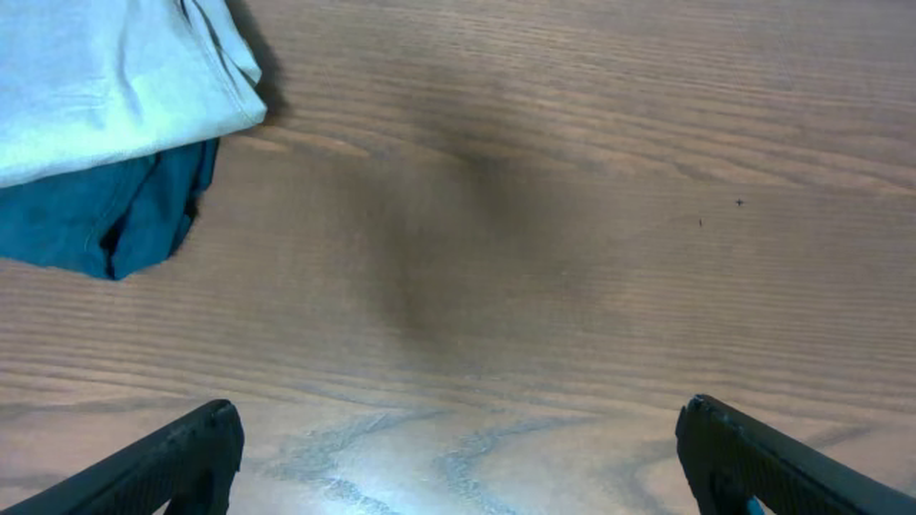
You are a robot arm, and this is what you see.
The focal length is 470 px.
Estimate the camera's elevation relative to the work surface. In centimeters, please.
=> 32.1 centimeters.
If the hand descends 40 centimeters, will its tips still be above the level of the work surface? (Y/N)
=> N.
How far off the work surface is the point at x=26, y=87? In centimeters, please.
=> 5.7 centimeters.
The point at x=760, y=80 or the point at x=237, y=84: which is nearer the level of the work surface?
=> The point at x=760, y=80.
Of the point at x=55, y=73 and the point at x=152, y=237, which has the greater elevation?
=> The point at x=55, y=73.
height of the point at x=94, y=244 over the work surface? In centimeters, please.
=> 3.6 centimeters.
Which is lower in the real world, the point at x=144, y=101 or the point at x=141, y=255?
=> The point at x=141, y=255.
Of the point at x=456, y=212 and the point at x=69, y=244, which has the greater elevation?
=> The point at x=69, y=244.
